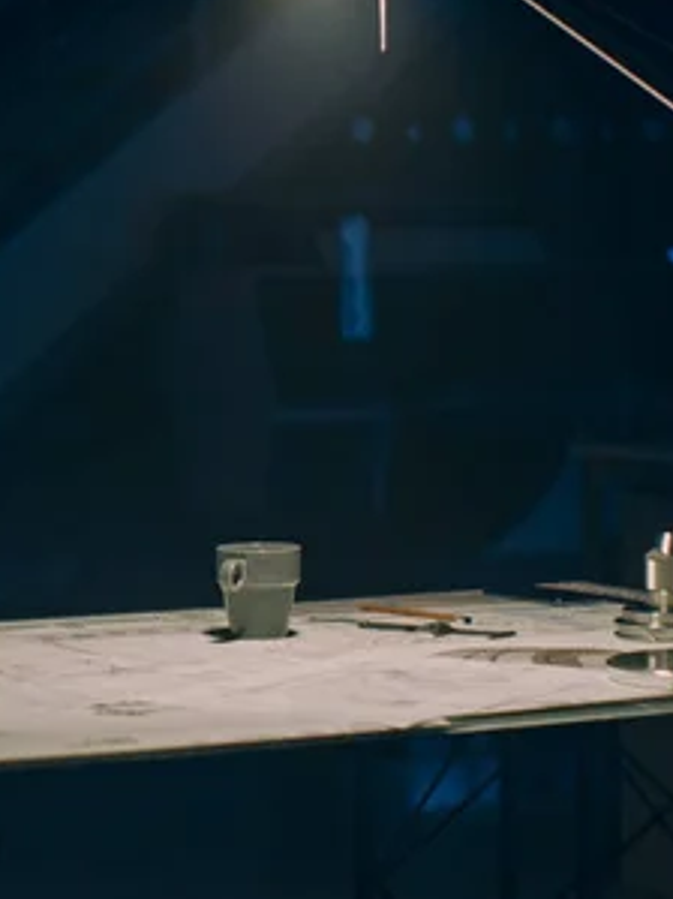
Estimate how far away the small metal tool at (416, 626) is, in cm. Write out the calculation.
Edge pixels: (317, 620), (516, 633)
Physical span across the line of sight: about 23.5 cm
Apparent span = sqrt((516 - 317)^2 + (633 - 620)^2) = 199 px
Focal length: about 2420 px
Depth = focal length * physical span / apparent span = 2420 * 23.5 / 199 = 285.8 cm
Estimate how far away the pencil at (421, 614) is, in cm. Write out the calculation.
Edge pixels: (358, 606), (472, 620)
Physical span across the line of sight: about 13.8 cm
Apparent span = sqrt((472 - 358)^2 + (620 - 606)^2) = 115 px
Depth = focal length * physical span / apparent span = 2420 * 13.8 / 115 = 290.4 cm
